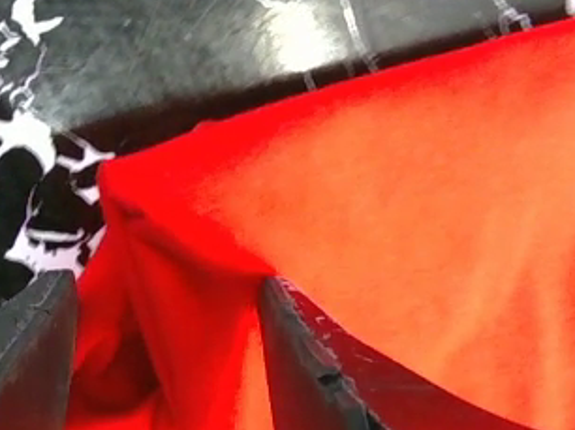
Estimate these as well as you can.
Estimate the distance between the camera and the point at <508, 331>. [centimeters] 19.2
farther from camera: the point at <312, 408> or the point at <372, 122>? point at <372, 122>
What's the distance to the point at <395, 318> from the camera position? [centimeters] 17.6
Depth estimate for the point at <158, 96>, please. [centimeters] 16.4
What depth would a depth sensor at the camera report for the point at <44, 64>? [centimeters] 15.0
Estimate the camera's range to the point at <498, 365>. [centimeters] 19.1
